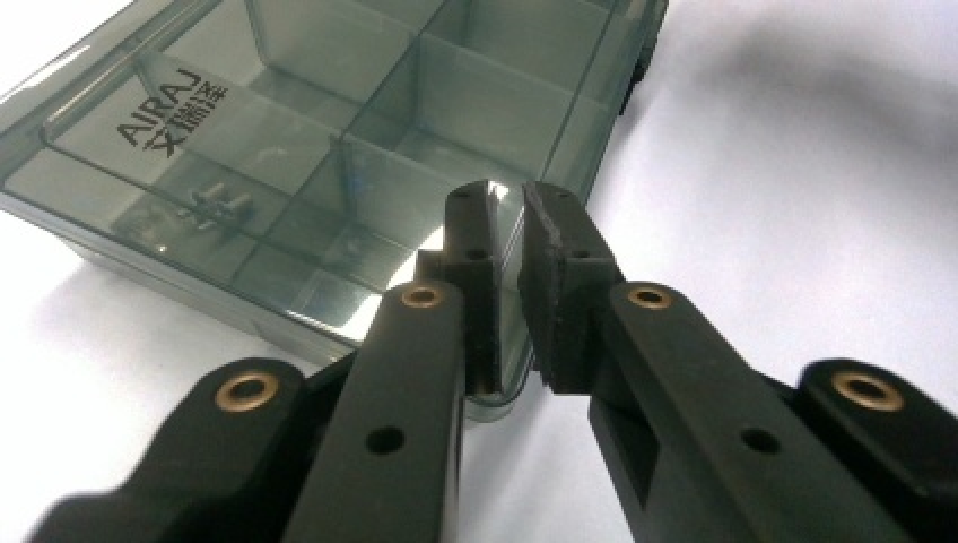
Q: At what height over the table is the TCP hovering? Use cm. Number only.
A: 5.3
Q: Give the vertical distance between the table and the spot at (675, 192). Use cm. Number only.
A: 0.0
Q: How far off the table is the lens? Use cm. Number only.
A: 14.3
